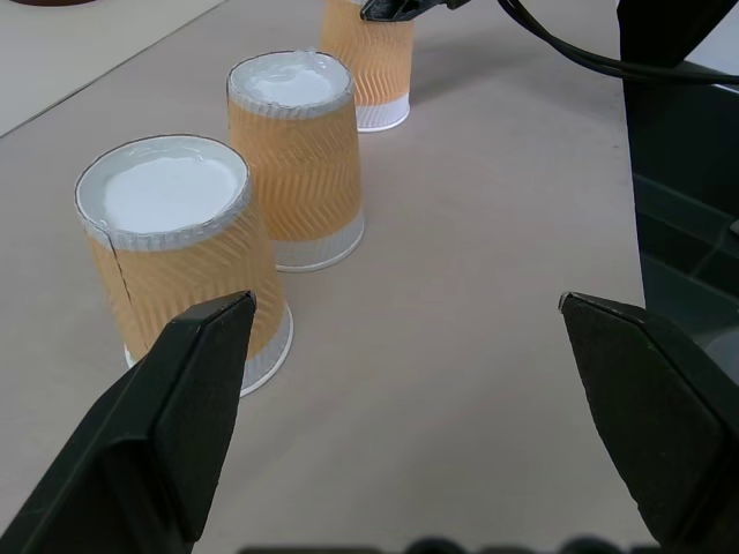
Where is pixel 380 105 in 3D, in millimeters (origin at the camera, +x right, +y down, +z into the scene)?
(7, -119, 313)

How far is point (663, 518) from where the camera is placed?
0.069 metres

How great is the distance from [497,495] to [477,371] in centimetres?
5.4

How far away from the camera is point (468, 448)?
17.9 centimetres

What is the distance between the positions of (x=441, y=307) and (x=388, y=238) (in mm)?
54

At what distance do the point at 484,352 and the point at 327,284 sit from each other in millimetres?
83

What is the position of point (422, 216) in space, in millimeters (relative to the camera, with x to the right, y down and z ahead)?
(31, -37, 270)

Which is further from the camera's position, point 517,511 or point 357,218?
point 357,218

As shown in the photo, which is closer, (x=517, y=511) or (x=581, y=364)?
(x=581, y=364)

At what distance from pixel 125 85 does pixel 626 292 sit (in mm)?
364

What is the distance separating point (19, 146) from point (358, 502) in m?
0.292

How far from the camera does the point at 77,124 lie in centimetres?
29.9

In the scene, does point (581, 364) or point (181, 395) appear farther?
point (581, 364)

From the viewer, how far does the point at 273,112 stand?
0.176m

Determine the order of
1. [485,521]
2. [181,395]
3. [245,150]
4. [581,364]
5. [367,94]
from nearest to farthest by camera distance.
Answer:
[181,395]
[581,364]
[485,521]
[245,150]
[367,94]

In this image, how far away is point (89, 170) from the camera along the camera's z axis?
142 mm

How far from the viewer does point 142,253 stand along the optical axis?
130 mm

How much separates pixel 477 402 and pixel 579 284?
0.096 metres

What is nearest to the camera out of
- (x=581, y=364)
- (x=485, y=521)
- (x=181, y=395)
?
(x=181, y=395)

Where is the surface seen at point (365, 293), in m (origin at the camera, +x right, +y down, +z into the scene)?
(-0.002, 0.007, 0.230)

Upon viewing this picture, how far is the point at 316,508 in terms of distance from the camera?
161mm

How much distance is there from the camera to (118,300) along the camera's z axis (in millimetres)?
148

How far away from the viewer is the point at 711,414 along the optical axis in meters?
0.061
